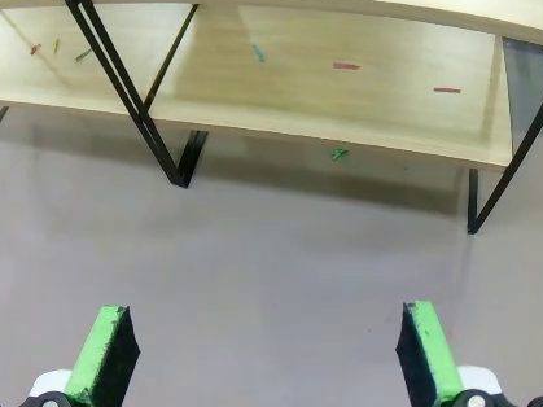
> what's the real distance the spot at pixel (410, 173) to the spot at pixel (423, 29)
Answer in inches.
7.6 inches
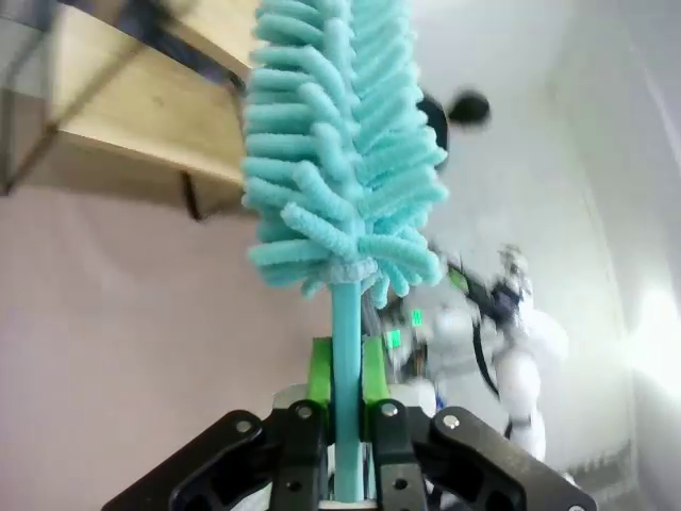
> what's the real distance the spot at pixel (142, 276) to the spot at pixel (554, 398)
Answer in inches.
136.3 inches
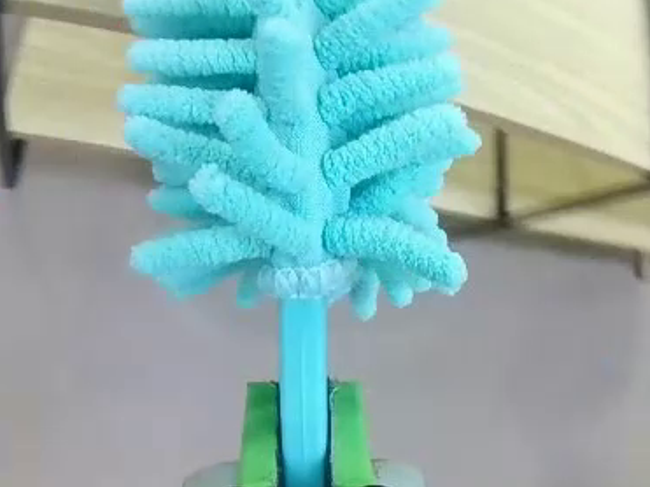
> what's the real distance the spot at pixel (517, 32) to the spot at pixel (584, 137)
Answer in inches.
3.2 inches
